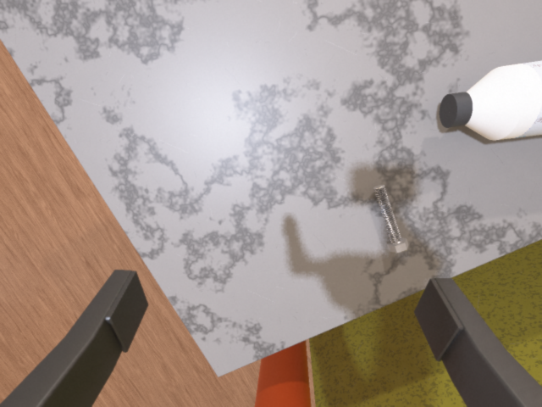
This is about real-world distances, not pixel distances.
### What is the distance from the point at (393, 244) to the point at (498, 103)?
15.6 cm

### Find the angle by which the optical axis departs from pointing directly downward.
12 deg

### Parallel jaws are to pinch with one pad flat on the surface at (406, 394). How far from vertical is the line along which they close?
90 deg

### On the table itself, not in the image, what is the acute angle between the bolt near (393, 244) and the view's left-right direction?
69 deg

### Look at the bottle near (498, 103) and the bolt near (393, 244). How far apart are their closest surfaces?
7.6 cm

